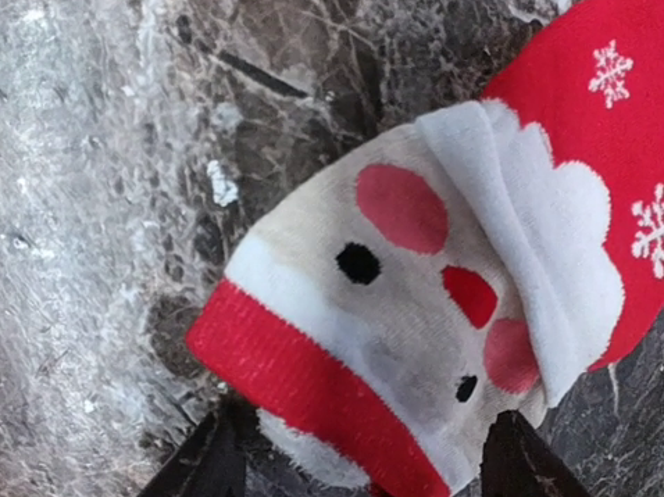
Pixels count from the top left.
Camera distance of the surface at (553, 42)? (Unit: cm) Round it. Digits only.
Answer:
8
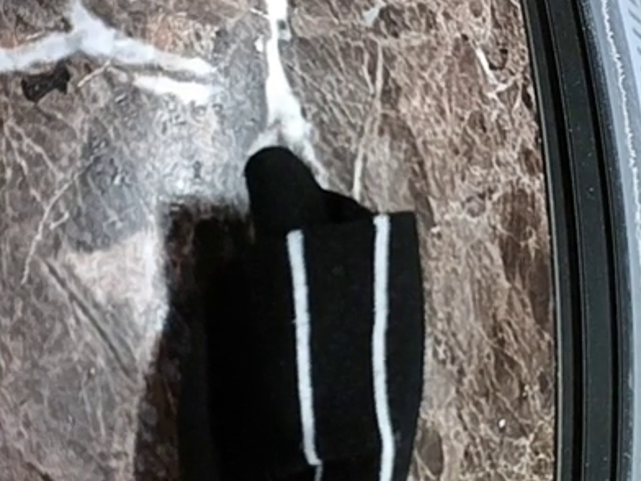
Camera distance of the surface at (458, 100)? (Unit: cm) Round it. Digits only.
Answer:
14
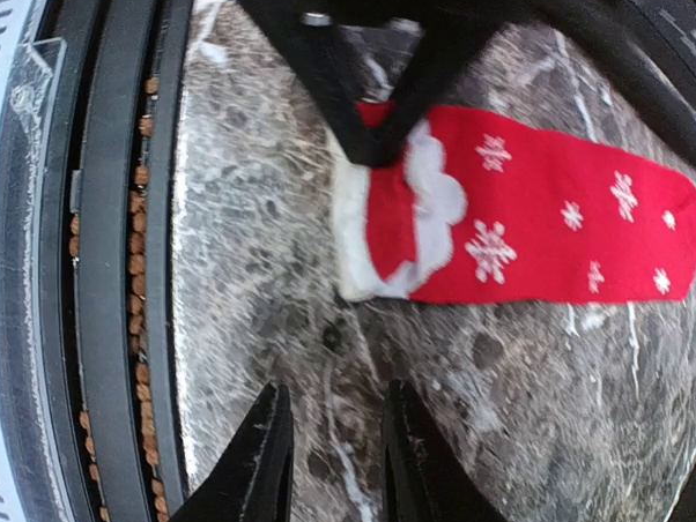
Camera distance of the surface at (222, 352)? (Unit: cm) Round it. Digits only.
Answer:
14
